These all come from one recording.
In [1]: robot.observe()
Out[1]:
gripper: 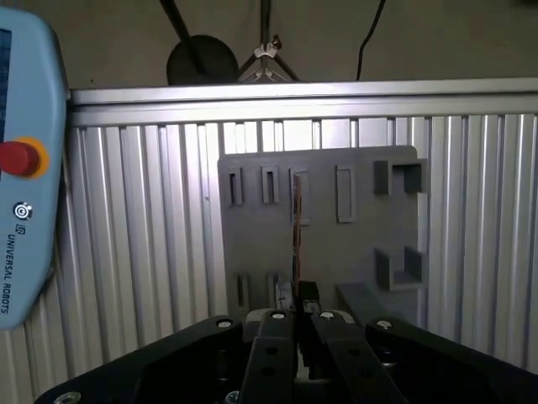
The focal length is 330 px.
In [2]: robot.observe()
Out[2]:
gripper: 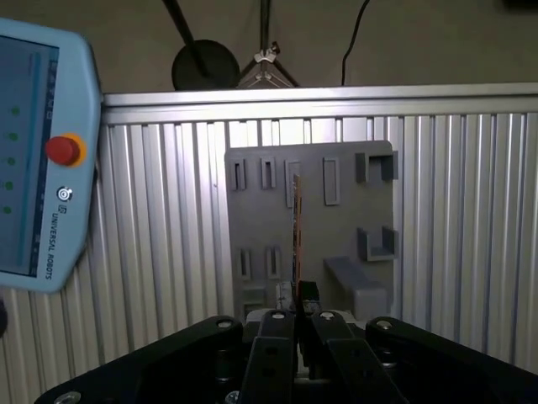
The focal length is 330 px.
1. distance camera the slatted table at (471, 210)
roughly 0.429 metres
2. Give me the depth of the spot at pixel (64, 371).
roughly 0.432 metres
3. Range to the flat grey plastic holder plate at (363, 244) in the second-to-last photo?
roughly 0.352 metres
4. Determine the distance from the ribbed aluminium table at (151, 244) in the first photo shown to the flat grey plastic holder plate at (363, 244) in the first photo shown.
roughly 0.223 metres
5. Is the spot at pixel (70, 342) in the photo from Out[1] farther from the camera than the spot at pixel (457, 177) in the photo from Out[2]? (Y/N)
N
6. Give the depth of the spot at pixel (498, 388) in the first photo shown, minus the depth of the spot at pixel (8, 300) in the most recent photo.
-0.343 metres
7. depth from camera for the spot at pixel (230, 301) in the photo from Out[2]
roughly 0.430 metres
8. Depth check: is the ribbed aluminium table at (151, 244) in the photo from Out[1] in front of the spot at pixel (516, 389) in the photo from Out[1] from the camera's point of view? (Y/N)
N
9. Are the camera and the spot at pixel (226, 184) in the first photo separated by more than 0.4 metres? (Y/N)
N
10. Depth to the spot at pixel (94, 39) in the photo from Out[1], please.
roughly 1.057 metres
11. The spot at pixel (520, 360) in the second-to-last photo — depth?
roughly 0.381 metres
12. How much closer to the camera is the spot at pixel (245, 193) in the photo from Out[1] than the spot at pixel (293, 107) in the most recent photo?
0.067 metres
